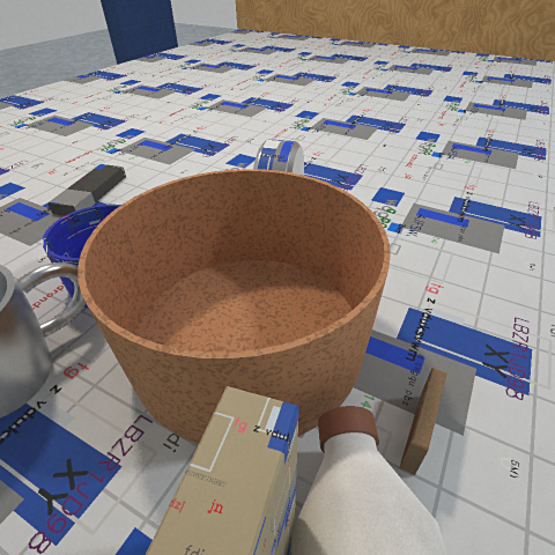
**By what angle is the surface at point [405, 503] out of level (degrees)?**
About 39°

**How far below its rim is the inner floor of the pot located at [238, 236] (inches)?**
About 3 inches

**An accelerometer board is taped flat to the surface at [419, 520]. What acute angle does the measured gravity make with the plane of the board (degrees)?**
About 56°

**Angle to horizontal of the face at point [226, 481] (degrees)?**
About 0°

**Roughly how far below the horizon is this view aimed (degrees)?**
About 42°

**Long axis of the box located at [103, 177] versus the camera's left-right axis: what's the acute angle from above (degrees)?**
About 76°

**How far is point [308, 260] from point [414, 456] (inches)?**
About 7 inches

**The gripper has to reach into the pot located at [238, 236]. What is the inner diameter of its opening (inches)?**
About 7 inches

